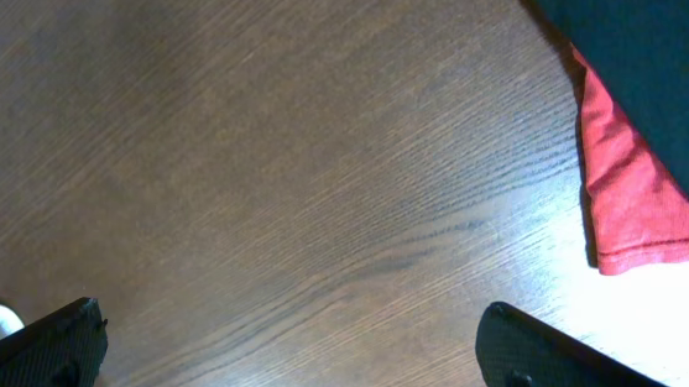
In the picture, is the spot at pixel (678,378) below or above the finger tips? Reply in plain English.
The spot at pixel (678,378) appears below the finger tips in the picture.
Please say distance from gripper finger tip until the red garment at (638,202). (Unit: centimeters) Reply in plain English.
The gap from the gripper tips to the red garment is around 23.8 centimeters.
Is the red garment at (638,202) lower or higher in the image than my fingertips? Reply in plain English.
The red garment at (638,202) is higher in the image.
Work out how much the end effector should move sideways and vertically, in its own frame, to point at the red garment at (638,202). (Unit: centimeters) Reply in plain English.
In the gripper's frame, pointing the fingers straight at the red garment at (638,202) calls for a shift of 19.7 centimeters right and 3.7 centimeters down.
